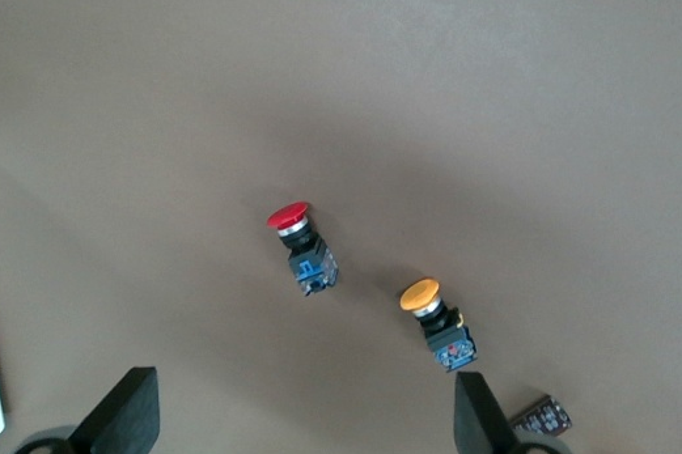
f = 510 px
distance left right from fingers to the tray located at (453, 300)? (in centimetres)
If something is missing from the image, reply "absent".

absent

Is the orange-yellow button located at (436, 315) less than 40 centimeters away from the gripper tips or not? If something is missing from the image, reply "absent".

Yes

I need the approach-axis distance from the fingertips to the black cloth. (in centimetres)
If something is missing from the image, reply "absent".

absent

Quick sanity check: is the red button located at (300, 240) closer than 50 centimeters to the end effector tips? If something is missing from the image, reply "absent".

Yes

